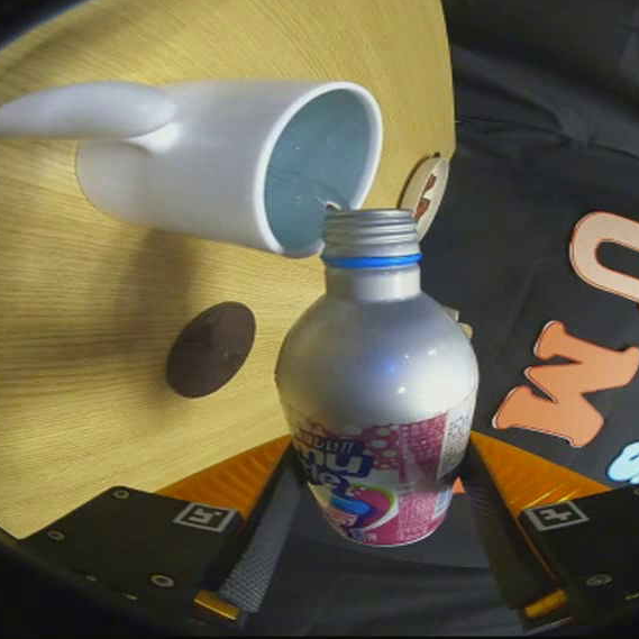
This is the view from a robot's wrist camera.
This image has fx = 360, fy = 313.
Prompt: Suppose the photo fades out column by column, beginning on the left. Is the white cup gone before the middle of the picture?
A) no B) yes
Response: B

Prompt: Seen by the camera, which item is not farther left, the white cup or the bottle at 375,379?
A) the bottle B) the white cup
Response: A

Prompt: Would a line sliding down from the top of the photo reach the bottle at 375,379 before the white cup?
A) no B) yes
Response: A

Prompt: Scanning the photo from top to bottom, do you reach the white cup before the bottle at 375,379?
A) yes B) no
Response: A

